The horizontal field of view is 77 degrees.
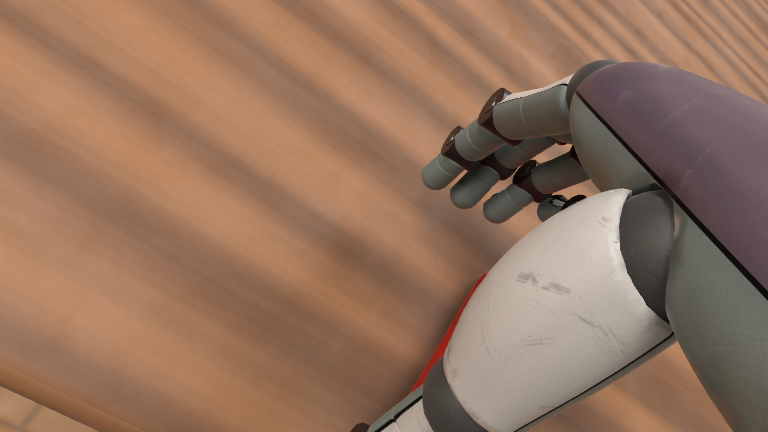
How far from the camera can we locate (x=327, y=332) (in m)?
0.209

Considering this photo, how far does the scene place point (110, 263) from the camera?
0.178 metres

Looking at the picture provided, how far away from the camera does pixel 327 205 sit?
9.14 inches

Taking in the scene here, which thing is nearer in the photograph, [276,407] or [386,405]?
[276,407]

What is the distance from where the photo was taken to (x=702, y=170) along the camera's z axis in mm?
72

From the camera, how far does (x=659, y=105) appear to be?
0.088 m

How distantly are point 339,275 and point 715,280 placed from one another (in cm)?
17.2

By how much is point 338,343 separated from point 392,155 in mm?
106

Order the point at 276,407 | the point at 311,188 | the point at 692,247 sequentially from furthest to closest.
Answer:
the point at 311,188
the point at 276,407
the point at 692,247

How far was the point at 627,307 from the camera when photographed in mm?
76

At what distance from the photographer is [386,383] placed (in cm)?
21.3

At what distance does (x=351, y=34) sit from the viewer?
0.928ft

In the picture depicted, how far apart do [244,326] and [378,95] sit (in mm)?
149

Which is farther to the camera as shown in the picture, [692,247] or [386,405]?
[386,405]

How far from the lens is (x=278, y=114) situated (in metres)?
0.238

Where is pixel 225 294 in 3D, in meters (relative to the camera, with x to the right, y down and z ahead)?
(-0.063, 0.031, 0.194)

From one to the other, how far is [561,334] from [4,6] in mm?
237

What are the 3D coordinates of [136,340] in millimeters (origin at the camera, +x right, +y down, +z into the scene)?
(-88, 44, 173)

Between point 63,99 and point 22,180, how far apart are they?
38 millimetres

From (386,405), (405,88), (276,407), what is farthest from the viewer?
(405,88)

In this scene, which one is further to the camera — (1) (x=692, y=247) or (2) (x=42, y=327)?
(2) (x=42, y=327)

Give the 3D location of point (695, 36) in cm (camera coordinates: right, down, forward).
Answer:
(35.4, -20.4, 55.1)

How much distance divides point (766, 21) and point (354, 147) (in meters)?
0.781
